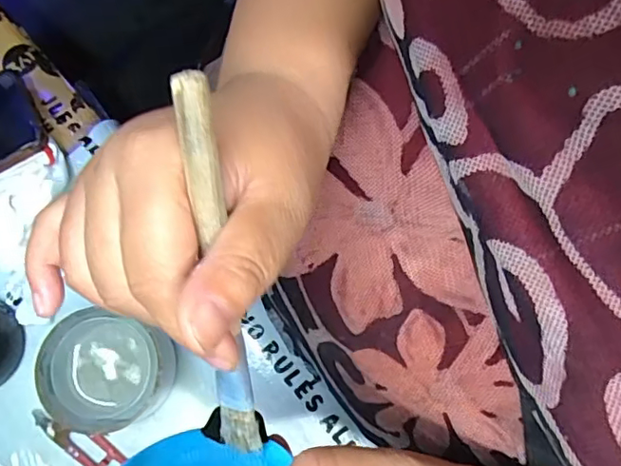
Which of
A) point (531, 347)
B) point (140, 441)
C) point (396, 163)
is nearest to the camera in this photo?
point (531, 347)

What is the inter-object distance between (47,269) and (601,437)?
0.659ft

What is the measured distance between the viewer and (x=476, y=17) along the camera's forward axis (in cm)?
18.6

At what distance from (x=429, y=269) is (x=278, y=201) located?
0.099 metres

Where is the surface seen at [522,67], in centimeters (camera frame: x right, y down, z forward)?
(6.4, -5.0, 17.4)

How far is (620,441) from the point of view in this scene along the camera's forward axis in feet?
0.566

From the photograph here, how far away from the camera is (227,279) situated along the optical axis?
159 mm

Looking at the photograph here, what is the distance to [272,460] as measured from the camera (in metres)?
0.233

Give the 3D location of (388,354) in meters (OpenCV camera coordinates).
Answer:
(0.038, 0.060, 0.278)

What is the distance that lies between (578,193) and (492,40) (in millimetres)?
56

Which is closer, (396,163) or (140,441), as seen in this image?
(396,163)

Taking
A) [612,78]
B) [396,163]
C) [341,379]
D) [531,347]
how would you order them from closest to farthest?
[612,78] → [531,347] → [396,163] → [341,379]

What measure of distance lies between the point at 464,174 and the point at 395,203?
6.2 cm

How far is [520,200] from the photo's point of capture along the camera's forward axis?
0.188m

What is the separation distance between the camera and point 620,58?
0.159 meters

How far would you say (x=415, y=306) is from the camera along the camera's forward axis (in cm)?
26.3

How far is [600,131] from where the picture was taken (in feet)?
0.528

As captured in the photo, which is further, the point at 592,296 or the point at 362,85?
the point at 362,85

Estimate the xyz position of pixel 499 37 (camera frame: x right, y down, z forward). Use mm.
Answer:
(59, -61, 178)

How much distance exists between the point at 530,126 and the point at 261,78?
10.1cm

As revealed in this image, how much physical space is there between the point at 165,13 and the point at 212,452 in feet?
1.900

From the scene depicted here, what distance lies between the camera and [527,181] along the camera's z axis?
0.179 metres

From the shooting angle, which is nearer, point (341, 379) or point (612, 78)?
point (612, 78)
